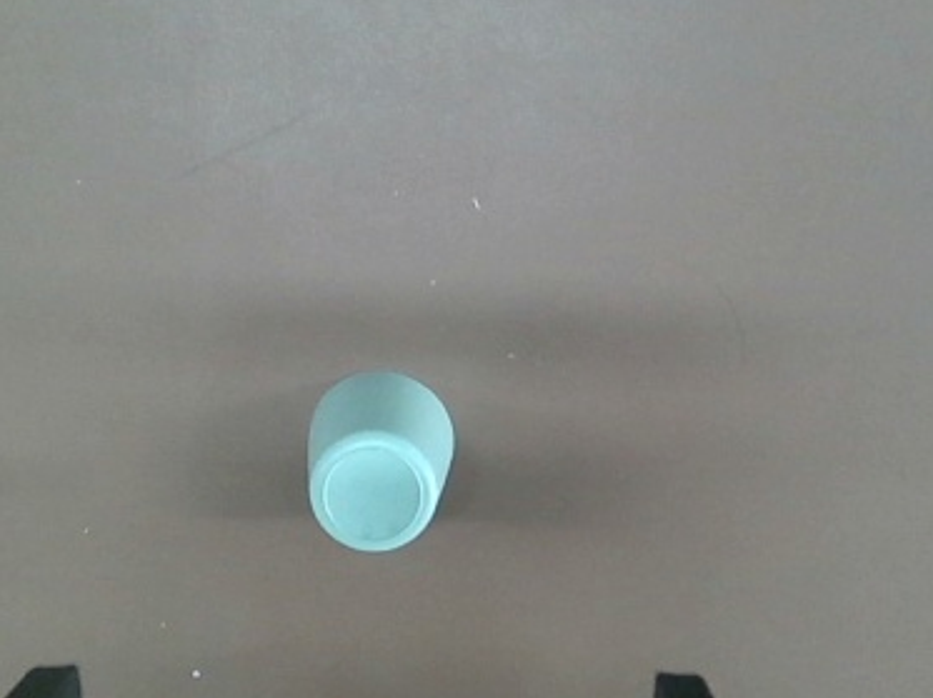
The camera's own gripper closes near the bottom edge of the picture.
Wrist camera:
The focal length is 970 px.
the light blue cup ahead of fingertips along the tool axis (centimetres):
26.2
